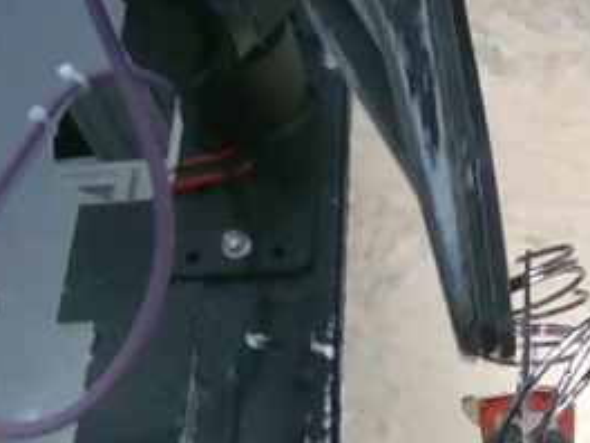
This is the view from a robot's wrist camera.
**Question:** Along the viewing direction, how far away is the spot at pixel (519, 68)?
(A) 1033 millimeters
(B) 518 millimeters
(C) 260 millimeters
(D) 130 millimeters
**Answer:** (B) 518 millimeters

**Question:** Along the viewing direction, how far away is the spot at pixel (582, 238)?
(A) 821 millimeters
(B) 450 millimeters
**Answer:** (B) 450 millimeters

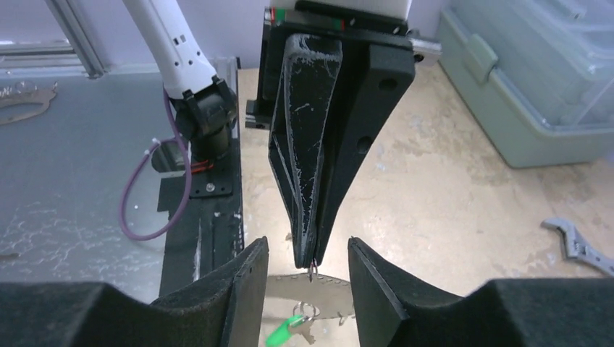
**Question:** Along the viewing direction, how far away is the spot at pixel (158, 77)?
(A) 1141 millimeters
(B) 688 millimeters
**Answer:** (B) 688 millimeters

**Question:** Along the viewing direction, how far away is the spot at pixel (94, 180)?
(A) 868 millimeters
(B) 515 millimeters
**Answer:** (B) 515 millimeters

